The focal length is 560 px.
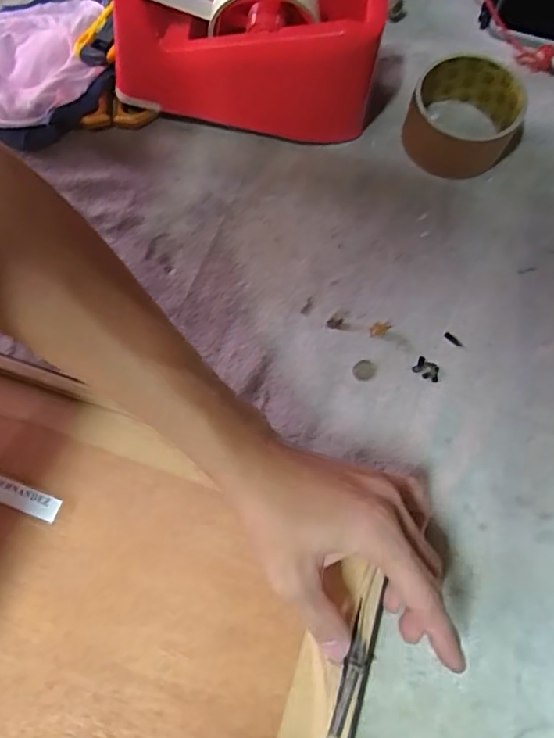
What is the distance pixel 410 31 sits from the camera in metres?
0.50

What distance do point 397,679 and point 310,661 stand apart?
5.6cm

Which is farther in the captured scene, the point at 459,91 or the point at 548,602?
the point at 459,91

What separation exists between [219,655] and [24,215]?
260 mm

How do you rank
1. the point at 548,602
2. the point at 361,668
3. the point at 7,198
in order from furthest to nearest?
the point at 548,602, the point at 361,668, the point at 7,198

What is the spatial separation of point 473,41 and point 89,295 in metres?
0.43

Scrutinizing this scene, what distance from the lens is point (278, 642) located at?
33.1cm

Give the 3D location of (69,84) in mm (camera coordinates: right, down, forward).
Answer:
(-176, -241, 451)

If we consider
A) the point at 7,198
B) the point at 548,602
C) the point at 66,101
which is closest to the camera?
the point at 7,198

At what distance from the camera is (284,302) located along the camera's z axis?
1.376 feet

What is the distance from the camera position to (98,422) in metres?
0.37

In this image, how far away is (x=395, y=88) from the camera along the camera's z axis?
0.48 meters

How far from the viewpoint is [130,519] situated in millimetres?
354

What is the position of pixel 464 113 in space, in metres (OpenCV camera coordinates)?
(0.157, -0.214, 0.463)

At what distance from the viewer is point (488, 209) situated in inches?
17.47

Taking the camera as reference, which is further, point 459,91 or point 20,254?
point 459,91

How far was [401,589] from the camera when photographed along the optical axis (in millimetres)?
290

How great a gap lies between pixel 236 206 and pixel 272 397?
0.517ft

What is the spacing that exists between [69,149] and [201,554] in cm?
34.1

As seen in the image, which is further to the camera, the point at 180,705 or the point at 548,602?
the point at 548,602

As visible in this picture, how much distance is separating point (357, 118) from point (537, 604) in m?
0.37

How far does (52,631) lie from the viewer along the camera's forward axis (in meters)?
0.33

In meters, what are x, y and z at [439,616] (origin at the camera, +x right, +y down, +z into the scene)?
(0.079, 0.120, 0.287)
